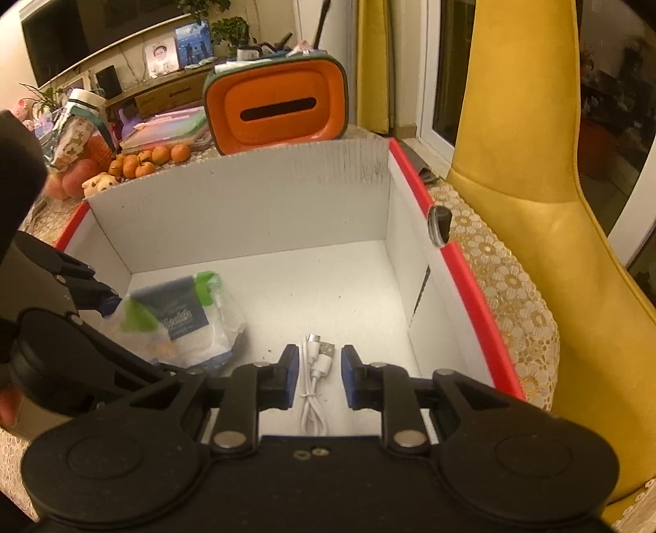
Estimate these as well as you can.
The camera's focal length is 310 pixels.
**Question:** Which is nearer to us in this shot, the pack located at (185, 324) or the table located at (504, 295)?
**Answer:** the pack

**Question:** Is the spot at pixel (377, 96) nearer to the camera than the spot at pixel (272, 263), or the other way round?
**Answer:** the spot at pixel (272, 263)

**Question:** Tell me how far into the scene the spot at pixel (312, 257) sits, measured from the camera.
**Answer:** 11.4 in

